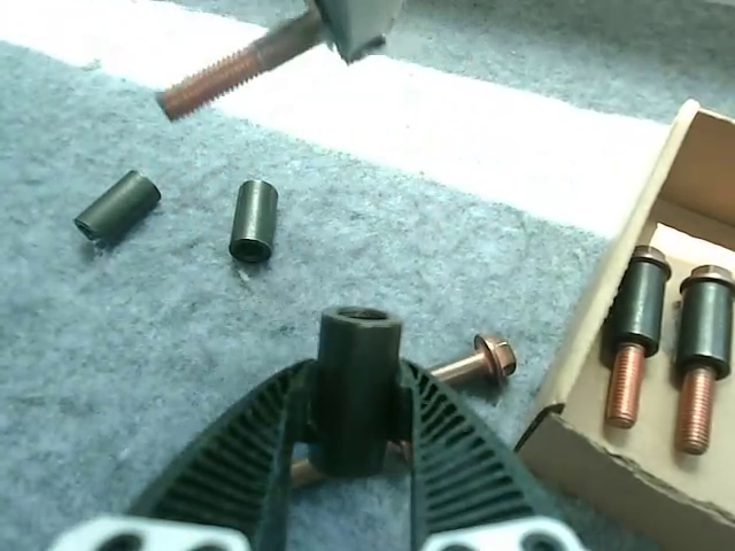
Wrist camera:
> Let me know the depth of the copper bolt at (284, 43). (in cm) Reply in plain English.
The distance from the camera to the copper bolt at (284, 43) is 12.9 centimeters.
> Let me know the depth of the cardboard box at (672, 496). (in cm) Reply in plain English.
The distance from the camera to the cardboard box at (672, 496) is 12.9 centimeters.
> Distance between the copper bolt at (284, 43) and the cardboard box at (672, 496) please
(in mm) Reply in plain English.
The distance separating the copper bolt at (284, 43) and the cardboard box at (672, 496) is roughly 148 millimeters.
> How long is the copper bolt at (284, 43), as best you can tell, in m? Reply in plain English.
The estimated length of the copper bolt at (284, 43) is 0.044 meters.
